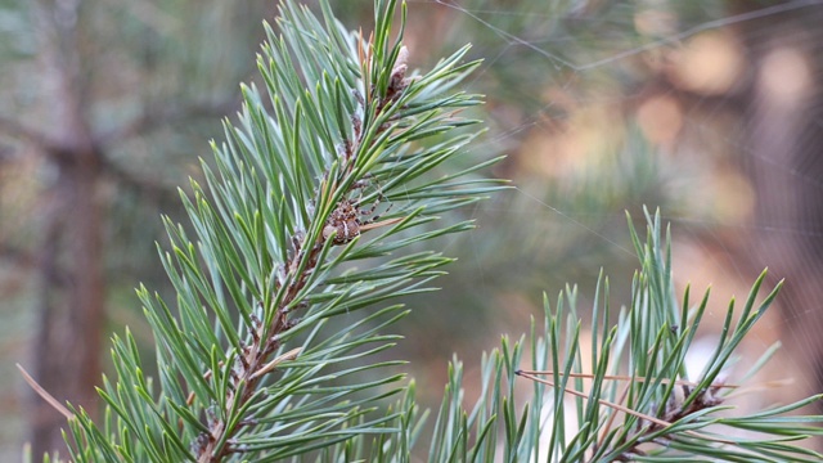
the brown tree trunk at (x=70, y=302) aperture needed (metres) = 0.11
